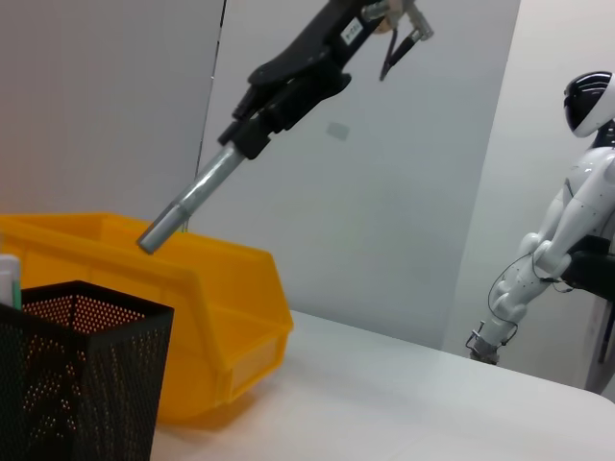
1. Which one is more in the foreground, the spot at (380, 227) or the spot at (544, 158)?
The spot at (380, 227).
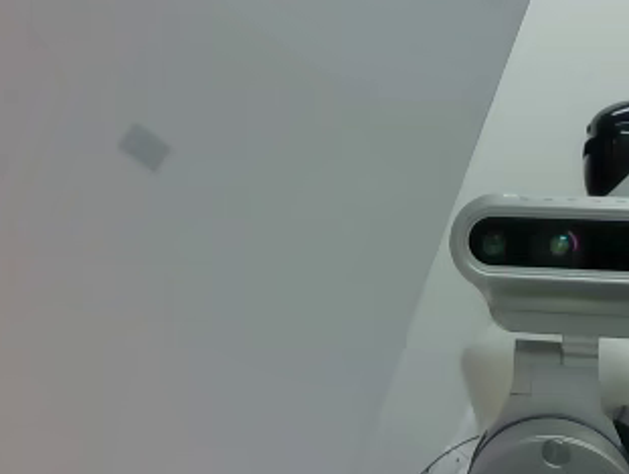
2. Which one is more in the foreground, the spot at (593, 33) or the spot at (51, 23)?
The spot at (51, 23).
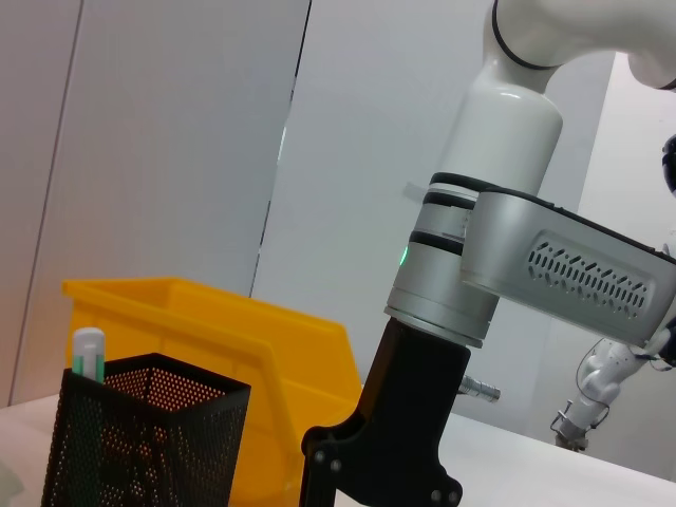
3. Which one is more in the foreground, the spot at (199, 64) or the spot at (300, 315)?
The spot at (300, 315).
